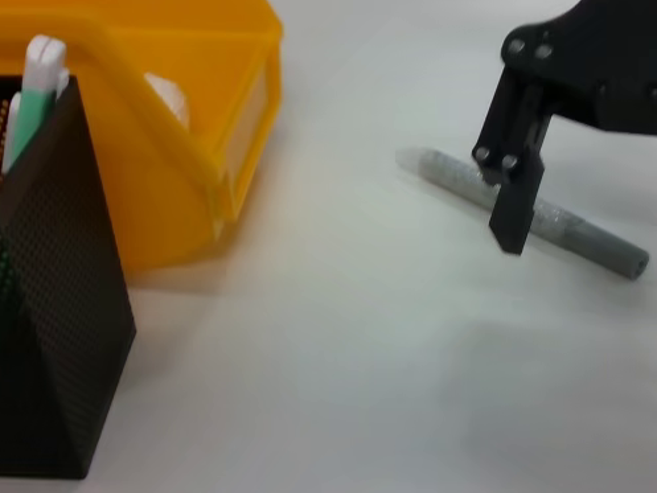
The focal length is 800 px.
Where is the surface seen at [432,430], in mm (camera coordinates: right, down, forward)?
(35, 63, 276)

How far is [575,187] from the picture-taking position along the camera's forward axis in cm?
39.1

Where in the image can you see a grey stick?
(542, 210)

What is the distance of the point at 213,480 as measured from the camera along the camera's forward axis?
0.261 metres

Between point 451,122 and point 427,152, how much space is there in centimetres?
5.4

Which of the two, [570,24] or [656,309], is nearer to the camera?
[570,24]

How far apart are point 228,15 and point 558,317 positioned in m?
0.211

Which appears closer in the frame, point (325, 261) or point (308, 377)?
point (308, 377)

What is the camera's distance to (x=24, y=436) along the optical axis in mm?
247

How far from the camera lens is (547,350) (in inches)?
11.98

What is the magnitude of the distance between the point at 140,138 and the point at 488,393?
0.507 feet

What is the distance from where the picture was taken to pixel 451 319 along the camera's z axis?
1.046 ft

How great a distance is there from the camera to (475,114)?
0.452m

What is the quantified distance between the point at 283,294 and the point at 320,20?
0.963 ft

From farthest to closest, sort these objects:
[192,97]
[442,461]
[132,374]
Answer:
[192,97], [132,374], [442,461]

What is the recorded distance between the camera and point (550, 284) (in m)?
0.334

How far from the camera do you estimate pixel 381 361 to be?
301mm

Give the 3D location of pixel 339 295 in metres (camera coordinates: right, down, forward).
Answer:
(0.004, 0.020, 0.332)
